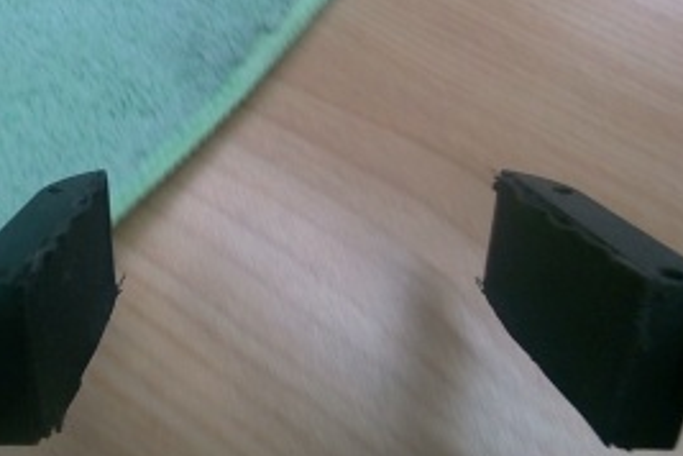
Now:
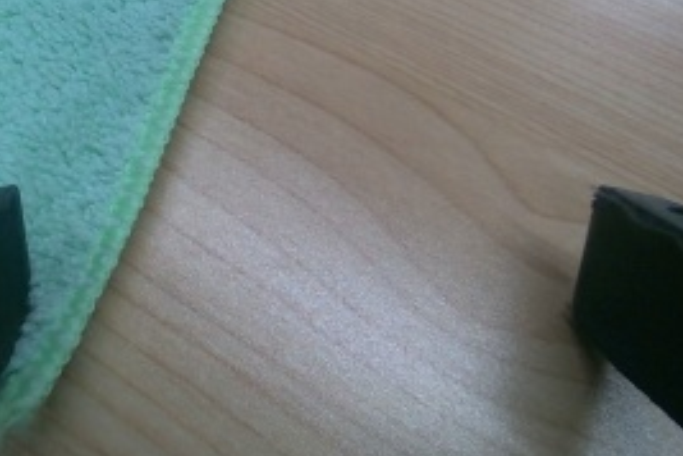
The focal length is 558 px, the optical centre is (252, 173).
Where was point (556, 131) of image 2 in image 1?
hidden
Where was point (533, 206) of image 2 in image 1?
hidden
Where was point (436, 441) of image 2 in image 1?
out of view
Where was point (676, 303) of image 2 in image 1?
on the gripper
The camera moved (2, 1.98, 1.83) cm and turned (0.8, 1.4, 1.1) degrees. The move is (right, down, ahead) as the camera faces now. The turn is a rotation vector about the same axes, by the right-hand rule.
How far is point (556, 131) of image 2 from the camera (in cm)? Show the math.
Same point in image 1: hidden, so can't triangulate
Depth: about 11.3 cm
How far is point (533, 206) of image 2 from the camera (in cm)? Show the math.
Same point in image 1: hidden, so can't triangulate
Depth: about 10.6 cm
